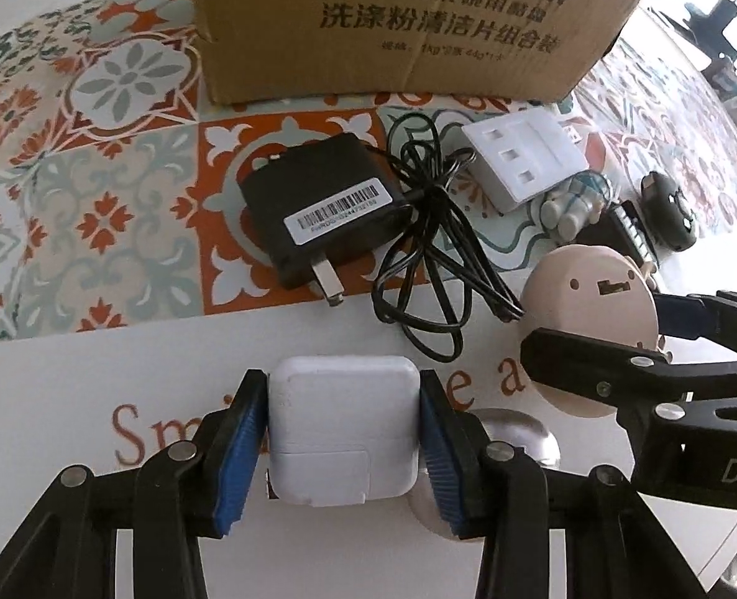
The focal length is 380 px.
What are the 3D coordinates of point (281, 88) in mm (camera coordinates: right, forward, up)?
(-41, 164, 104)

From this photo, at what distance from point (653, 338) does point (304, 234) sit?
14.7cm

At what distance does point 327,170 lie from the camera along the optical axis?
13.5cm

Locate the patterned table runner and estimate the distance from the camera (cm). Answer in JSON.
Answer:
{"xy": [53, 185], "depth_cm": 13.7}

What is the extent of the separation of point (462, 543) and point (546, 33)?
249 mm

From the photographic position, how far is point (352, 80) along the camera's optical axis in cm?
17.1

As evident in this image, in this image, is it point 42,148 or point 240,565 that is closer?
point 240,565

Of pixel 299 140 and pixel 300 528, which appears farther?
pixel 299 140

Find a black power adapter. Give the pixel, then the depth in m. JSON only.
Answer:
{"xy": [323, 219], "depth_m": 0.128}

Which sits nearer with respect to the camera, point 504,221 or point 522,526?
point 522,526

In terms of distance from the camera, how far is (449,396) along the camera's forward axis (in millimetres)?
151

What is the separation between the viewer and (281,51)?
5.51 inches

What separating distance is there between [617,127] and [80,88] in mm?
392

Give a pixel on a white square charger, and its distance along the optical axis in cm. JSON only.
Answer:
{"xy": [343, 428], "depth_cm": 10.0}

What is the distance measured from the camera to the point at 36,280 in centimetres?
12.4

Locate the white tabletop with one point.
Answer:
[3,421]

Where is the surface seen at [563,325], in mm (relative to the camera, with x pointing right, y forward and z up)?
(70, 124, -10)

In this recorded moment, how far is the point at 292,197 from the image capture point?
130mm

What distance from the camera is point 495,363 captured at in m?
0.160

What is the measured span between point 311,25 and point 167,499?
0.558 feet

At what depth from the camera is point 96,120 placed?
0.152m
